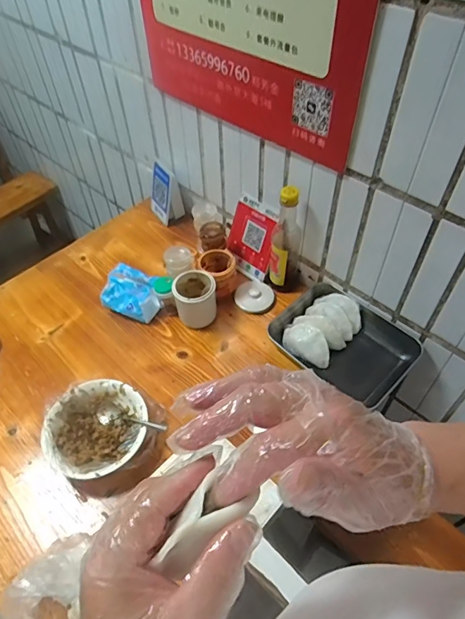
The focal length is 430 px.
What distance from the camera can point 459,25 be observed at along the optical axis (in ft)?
1.622

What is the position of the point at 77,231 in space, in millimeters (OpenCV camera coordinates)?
(-666, -339, 1867)

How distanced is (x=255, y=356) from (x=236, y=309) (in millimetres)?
116

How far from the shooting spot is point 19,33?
4.010 ft

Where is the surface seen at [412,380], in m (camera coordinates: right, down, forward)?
(0.390, 0.155, 0.938)

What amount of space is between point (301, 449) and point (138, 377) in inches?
25.83

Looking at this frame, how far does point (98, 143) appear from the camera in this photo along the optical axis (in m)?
1.293

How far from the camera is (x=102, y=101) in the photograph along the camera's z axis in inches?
44.70

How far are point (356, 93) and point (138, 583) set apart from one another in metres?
0.648

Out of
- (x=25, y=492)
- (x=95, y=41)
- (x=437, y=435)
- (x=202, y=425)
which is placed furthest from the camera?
(x=95, y=41)

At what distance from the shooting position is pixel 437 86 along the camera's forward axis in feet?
1.806

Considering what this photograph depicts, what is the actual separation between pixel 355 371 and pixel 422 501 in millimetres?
635

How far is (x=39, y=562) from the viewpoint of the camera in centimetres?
56.0

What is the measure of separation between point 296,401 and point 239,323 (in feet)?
2.206

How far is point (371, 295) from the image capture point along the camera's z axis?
2.797ft

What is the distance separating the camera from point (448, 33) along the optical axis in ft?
1.662

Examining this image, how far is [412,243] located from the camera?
72.2 centimetres

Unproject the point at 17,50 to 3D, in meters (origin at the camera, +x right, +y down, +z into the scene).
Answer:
(-0.644, -0.780, 1.301)

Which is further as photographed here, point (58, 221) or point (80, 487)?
point (58, 221)

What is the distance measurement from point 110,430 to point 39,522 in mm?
171

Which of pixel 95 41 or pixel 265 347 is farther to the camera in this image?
pixel 95 41

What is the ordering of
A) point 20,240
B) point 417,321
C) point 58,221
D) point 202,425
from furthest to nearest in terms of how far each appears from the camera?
point 20,240
point 58,221
point 417,321
point 202,425

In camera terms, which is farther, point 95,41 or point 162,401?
point 95,41
